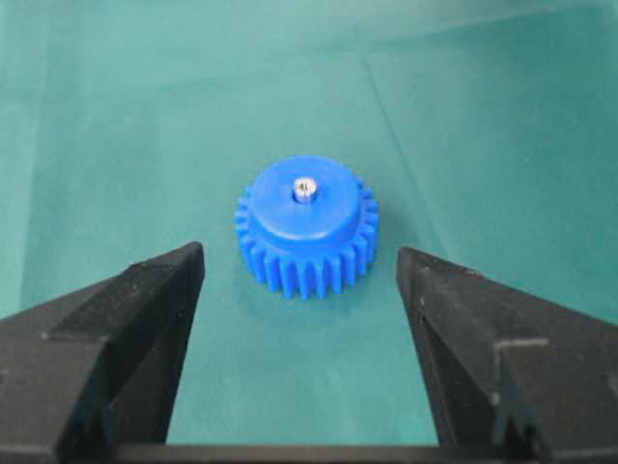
<question>Camera-to-hub seen at (306, 188) range, in inches?</question>
<answer>13.1</answer>
<question>From the spot at pixel (552, 428), how far is the hub seen at (306, 188), in inches?</question>
<answer>10.1</answer>
<question>is the spot at pixel (552, 428) nearer to camera compared to the spot at pixel (432, 204)
True or false?</question>
<answer>True</answer>
<question>How far is the spot at pixel (239, 72) from me, looking through this camera, in inches?</question>
<answer>18.4</answer>
<question>How far is the spot at pixel (488, 293) from where the picture was taken, in inches?</question>
<answer>4.6</answer>
<question>Depth to the spot at pixel (126, 222), please. Measure in inches.</question>
<answer>15.3</answer>
<question>I need to know if the spot at pixel (597, 428) is closer than 4 inches to the camera. True or false?</question>
<answer>True</answer>
